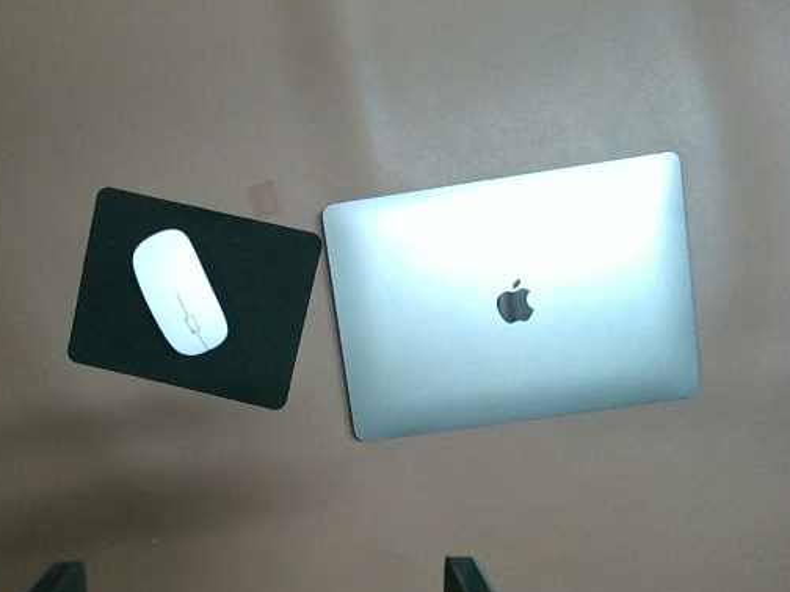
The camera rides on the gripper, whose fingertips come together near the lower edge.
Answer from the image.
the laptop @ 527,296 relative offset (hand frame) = right by 7.8 inches / up by 2.8 inches / forward by 14.4 inches
